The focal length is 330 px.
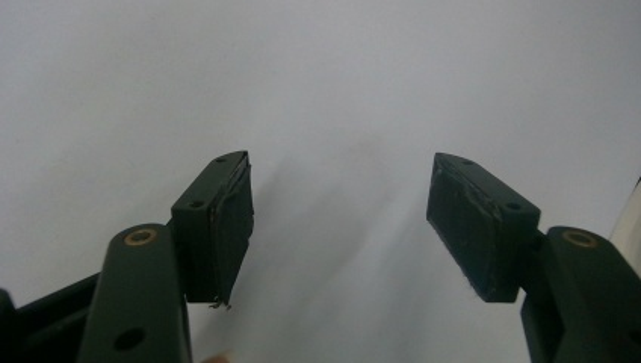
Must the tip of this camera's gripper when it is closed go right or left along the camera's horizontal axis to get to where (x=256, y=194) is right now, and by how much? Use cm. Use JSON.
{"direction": "left", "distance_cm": 2.9}

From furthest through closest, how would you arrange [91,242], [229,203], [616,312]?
[91,242], [229,203], [616,312]

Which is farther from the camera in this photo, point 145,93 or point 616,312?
point 145,93

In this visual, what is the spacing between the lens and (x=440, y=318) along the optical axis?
0.128 m

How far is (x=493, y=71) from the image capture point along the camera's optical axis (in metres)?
0.148

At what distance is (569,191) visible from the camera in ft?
0.474

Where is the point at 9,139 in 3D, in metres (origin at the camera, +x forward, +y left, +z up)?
(0.117, 0.112, 0.015)

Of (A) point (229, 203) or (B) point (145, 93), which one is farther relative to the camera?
(B) point (145, 93)

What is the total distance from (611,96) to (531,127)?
4.7 cm

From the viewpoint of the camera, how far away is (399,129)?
0.452ft

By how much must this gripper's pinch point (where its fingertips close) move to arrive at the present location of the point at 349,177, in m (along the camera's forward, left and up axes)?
(0.024, -0.007, -0.003)

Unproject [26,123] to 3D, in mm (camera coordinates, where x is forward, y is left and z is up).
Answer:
(119, 107, 21)

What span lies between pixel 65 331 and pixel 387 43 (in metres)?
0.144

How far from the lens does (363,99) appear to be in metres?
0.138

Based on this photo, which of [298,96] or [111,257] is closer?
[111,257]

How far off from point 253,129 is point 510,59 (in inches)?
4.79

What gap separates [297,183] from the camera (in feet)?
0.422

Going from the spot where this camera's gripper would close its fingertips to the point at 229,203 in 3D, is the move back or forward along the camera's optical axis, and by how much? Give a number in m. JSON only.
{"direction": "back", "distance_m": 0.025}

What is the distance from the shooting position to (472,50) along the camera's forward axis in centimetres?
14.9

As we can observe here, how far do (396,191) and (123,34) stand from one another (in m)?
0.126

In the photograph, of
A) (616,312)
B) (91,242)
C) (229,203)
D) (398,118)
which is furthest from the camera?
(398,118)

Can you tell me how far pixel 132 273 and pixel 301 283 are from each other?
71mm

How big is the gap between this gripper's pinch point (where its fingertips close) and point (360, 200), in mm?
28

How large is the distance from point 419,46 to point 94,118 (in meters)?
0.136

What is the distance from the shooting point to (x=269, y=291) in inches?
4.76

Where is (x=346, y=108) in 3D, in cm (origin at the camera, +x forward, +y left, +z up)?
(13.6, -1.1, 3.1)

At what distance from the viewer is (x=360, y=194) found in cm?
13.1
